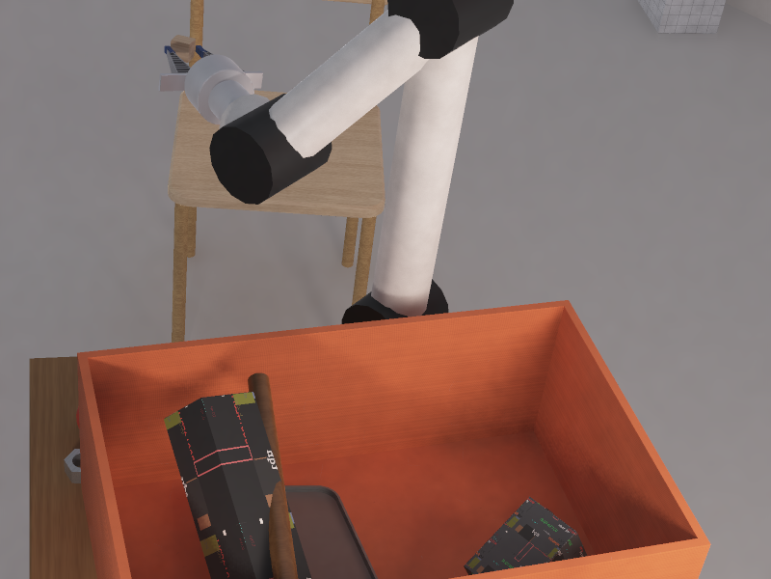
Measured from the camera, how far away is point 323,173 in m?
3.032

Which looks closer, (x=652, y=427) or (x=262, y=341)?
(x=262, y=341)

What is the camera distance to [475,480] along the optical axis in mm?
1863

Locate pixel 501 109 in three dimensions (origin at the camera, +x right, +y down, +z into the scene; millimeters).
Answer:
(330, -511, 4179)

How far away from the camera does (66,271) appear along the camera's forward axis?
341.5 cm

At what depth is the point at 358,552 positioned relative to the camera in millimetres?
1717

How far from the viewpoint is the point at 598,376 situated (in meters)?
1.731

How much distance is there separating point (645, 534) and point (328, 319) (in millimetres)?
1796

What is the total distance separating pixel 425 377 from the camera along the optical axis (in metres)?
1.818

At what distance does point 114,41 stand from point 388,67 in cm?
280.2

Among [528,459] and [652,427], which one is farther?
[652,427]

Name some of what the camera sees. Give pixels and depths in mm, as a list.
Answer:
- cube [183, 47]: 1883 mm

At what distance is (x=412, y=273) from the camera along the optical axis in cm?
178.4

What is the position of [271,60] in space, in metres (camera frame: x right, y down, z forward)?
(-0.331, -0.662, 4.249)

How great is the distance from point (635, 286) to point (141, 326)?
1208 mm

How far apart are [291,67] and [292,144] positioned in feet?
8.705

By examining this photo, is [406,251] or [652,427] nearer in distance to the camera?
[406,251]

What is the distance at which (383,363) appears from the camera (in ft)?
5.843
